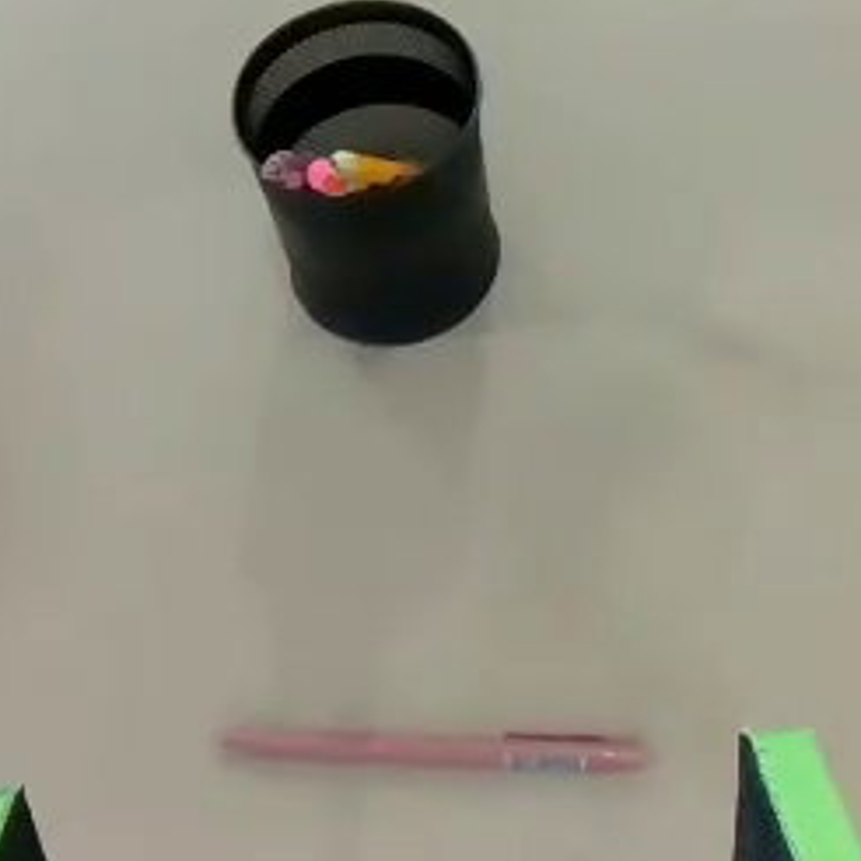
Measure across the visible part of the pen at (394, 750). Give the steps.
Actual size ~ 14.1 cm
Endpoints: (225, 748), (645, 755)
Apparent size = sqrt((645 - 225)**2 + (755 - 748)**2) = 420 px
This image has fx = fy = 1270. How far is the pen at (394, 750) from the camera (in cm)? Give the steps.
Depth = focal length * actual size / apparent size = 1270 * 14.1 / 420 = 42.6 cm
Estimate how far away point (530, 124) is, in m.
0.510
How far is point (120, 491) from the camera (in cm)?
47.0
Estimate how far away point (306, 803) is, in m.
0.414
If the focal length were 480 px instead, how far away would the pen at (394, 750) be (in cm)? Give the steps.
Depth = focal length * actual size / apparent size = 480 * 14.1 / 420 = 16.1 cm
